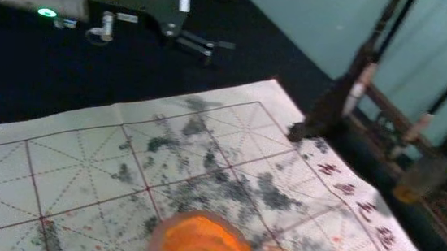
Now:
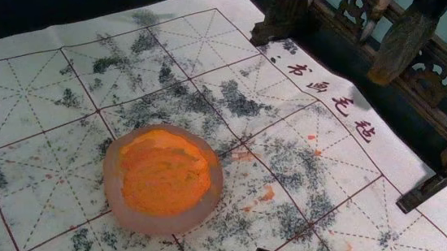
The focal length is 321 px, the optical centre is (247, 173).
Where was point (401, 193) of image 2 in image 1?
out of view
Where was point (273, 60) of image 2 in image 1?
[306, 157]
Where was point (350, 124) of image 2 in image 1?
[372, 230]
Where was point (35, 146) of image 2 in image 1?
[89, 216]
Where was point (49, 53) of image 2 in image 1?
[112, 128]
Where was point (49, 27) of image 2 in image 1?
[114, 104]
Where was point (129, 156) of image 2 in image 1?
[173, 239]
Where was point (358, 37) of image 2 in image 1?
[385, 154]
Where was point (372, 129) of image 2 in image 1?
[392, 237]
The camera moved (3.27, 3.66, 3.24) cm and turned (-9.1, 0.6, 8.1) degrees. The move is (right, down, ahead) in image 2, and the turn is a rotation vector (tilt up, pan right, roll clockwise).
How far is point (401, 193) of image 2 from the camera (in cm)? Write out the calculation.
Match in image 1: out of view, so can't triangulate
Depth by eye ≈ 29.9 cm
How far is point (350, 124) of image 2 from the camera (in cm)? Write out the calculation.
Match in image 1: (372, 230)
Lens distortion: small
With the camera's turn undone = (372, 230) rotated by (9.1, -0.6, -8.1) degrees = (370, 161)
Disparity in y = 161 − 124 = 37 px
Pixels from centre = 161 − 173 = -12 px
Depth = (focal length × move down − pixels from centre × move ahead) ÷ disparity = (321 × 3.66 − (-12) × 3.24) ÷ 37 = (1174.86 − (-38.88)) ÷ 37 = 1213.74 ÷ 37 = 32.8 cm
